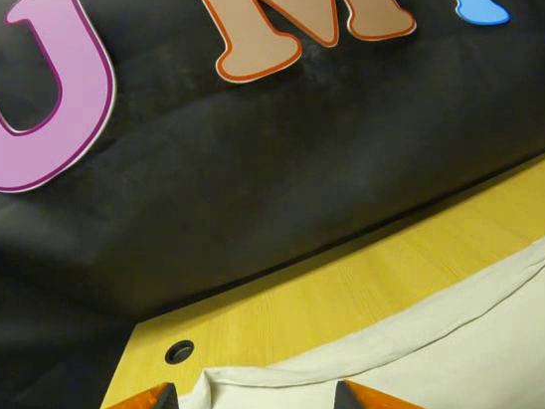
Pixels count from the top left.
If you measured from the camera, would the surface at <80, 318> or the surface at <385, 77> be closer?
A: the surface at <80, 318>
B: the surface at <385, 77>
-> B
In this picture, how far from the camera is the surface at <168, 302>?
A: 10.8 centimetres
B: 5.2 centimetres
C: 22.4 centimetres
D: 46.7 centimetres
-> D
Now determine: the surface at <92, 379> or the surface at <324, 108>, which is farther from the camera?
A: the surface at <324, 108>
B: the surface at <92, 379>
-> B
